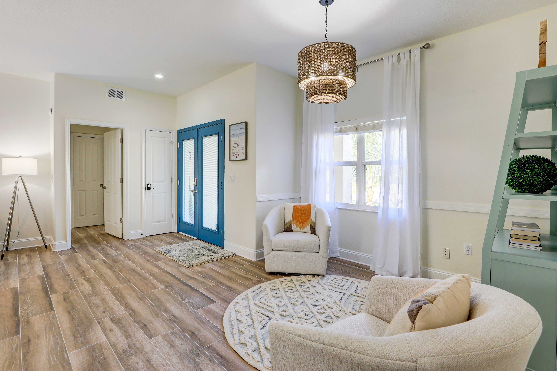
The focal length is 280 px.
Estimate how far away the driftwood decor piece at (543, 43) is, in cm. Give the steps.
Endpoints: (543, 20), (542, 67)
Physical span ≈ 27.4 cm
Apparent span = √((543 - 542)² + (67 - 20)²) = 47 px
Distance = focal length · physical span / apparent span = 280 · 27.4 / 47 = 163.2 cm
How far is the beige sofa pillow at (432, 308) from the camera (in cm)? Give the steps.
Endpoints: (385, 331), (468, 314)
Physical span ≈ 30.0 cm
Apparent span = √((468 - 385)² + (331 - 314)²) = 85 px
Distance = focal length · physical span / apparent span = 280 · 30.0 / 85 = 98.8 cm
